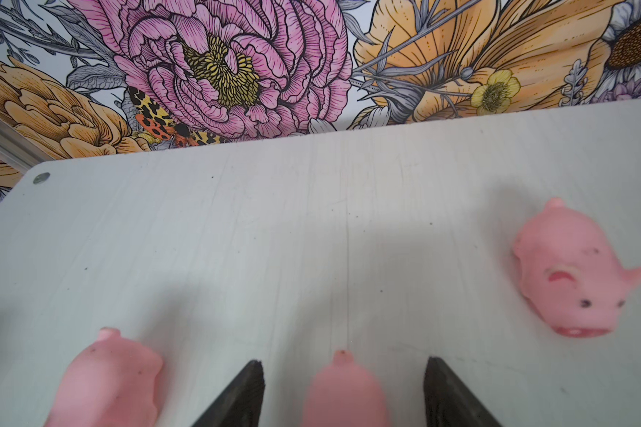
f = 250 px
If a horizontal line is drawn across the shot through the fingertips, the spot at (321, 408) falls below it.
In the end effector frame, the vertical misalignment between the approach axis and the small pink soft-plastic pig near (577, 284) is 0.033 metres up.
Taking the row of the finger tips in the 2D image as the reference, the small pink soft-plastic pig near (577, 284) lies above it.
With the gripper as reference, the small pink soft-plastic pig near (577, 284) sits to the right.
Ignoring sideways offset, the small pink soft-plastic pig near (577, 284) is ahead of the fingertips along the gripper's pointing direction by 0.007 metres.
